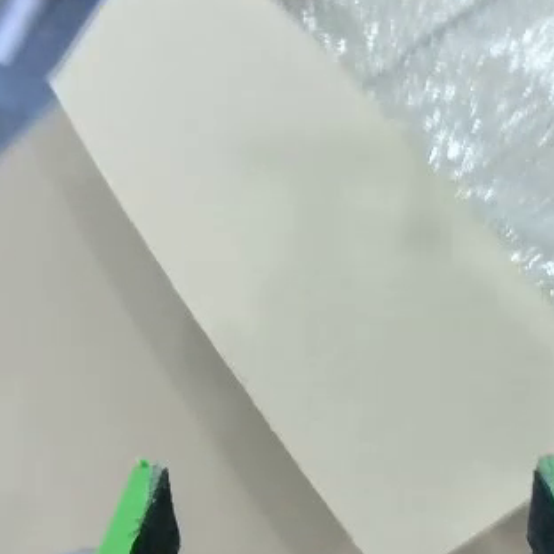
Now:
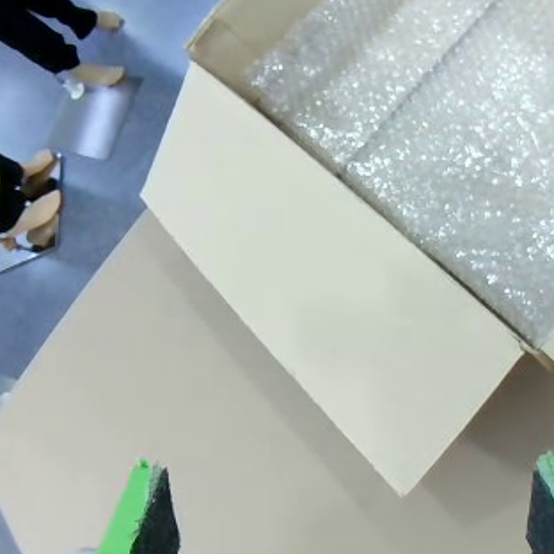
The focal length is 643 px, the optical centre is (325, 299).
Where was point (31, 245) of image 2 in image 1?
out of view
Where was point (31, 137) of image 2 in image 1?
out of view
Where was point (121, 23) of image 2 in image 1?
out of view
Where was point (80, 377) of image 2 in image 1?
out of view
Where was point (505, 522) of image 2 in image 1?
out of view
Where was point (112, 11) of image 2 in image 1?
out of view
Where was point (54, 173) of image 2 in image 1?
out of view
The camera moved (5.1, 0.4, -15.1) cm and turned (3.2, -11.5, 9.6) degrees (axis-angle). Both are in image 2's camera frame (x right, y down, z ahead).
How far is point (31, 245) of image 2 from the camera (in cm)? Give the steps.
In image 1: out of view, so can't triangulate
Estimated depth ~ 195.9 cm
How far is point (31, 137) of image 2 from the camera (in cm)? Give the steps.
In image 1: out of view, so can't triangulate
Estimated depth ~ 220.3 cm
